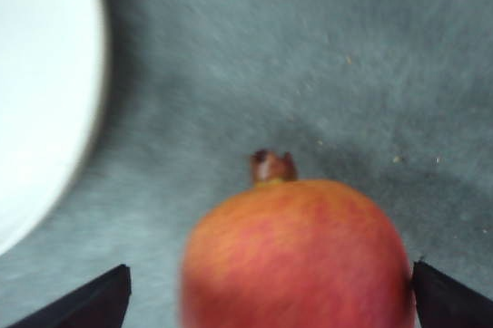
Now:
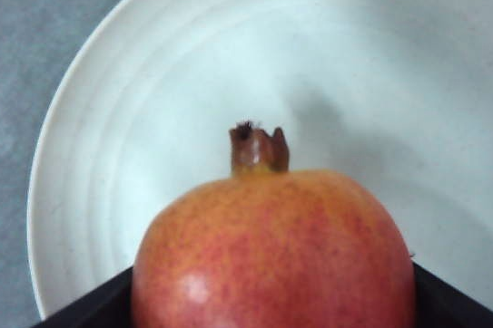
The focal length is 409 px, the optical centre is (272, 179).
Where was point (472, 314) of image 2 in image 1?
on the gripper
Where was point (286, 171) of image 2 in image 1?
moved
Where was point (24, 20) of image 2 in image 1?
out of view
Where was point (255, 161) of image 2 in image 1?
moved
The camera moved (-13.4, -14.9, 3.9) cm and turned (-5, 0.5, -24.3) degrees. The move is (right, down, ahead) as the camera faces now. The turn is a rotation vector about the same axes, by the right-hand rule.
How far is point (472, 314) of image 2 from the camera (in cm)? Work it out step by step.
Same point in image 1: it moves with the camera, so can't triangulate
Depth ≈ 9.2 cm
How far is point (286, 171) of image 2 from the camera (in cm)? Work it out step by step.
Same point in image 1: it moved, so can't triangulate
Depth ≈ 10.4 cm
